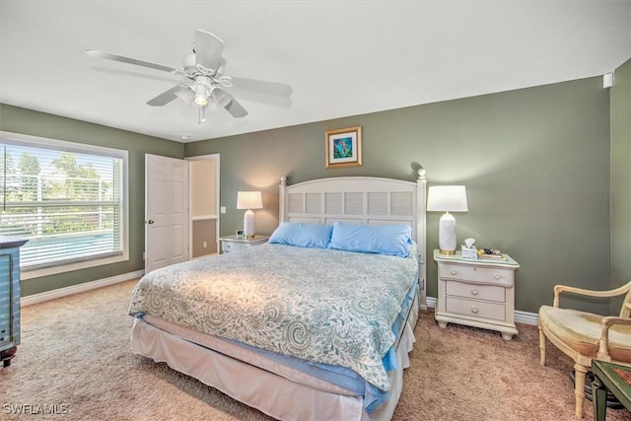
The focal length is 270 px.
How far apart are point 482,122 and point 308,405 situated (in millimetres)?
3130

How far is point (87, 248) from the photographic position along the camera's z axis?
3949 millimetres

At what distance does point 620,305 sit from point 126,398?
3.98 metres

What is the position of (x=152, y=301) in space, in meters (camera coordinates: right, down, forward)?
(-1.20, 0.66, 1.97)

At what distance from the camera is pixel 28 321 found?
9.37 ft

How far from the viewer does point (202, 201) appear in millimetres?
6016

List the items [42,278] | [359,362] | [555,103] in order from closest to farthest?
[359,362], [555,103], [42,278]

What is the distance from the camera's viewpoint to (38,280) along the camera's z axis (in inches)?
136

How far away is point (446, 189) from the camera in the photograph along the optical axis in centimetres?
277

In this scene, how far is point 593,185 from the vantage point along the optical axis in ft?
8.33

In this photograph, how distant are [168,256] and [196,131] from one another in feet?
7.33

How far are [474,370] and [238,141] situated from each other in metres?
4.37

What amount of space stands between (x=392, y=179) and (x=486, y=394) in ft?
7.37

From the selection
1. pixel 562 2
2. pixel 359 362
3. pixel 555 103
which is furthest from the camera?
pixel 555 103

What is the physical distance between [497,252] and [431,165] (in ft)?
3.87

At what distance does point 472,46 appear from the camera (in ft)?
6.71

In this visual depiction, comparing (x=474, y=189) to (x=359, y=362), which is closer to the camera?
(x=359, y=362)

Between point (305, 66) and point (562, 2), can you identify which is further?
point (305, 66)

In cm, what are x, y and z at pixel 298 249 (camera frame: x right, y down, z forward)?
(-19, 44, 302)

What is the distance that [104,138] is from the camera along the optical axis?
4.05 m

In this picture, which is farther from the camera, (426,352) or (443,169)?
(443,169)

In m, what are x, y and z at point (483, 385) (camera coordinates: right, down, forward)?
(1.17, 1.21, 1.87)

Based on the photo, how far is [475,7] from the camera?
5.36ft
